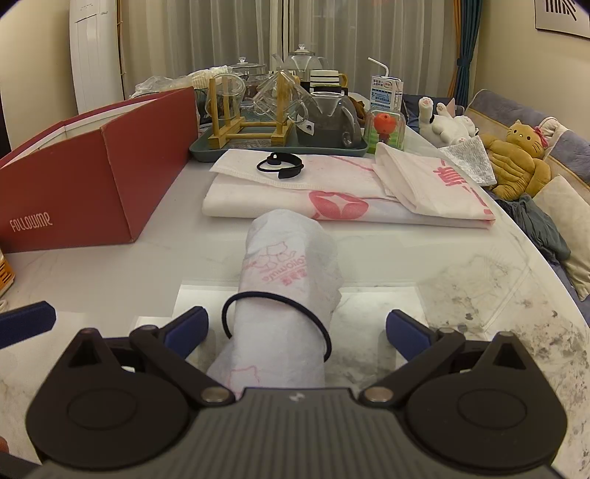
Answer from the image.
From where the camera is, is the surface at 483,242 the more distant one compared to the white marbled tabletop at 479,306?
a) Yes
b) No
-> a) Yes
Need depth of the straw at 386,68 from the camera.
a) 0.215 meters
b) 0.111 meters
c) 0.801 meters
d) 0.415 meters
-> d) 0.415 meters
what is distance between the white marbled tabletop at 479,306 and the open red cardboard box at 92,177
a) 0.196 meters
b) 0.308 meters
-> b) 0.308 meters
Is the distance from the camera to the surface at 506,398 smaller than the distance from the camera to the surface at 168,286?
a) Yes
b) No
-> a) Yes
